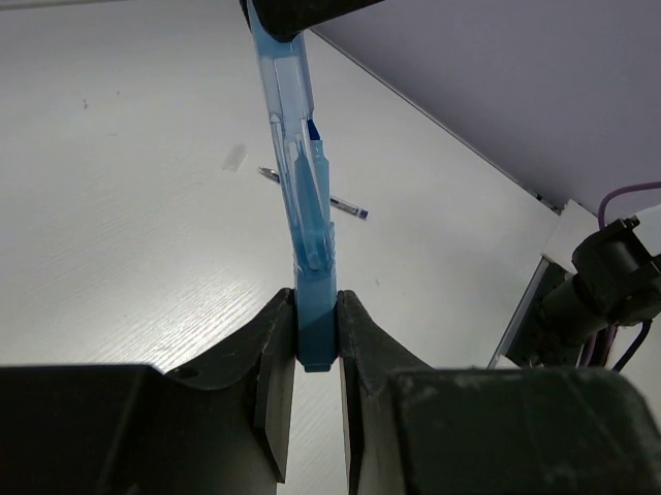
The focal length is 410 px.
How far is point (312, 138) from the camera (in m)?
0.113
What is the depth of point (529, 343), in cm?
43.8
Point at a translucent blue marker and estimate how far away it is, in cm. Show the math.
Pixel: (302, 162)
Opposite edges: (281, 186), (328, 179)
Span in pixels = √((328 − 281)² + (186 − 179)²) = 48 px
Actual span ≈ 1.4 cm
Distance from the camera = focal length × actual span / span in pixels = 410 × 1.4 / 48 = 12.0 cm
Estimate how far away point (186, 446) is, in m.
0.038
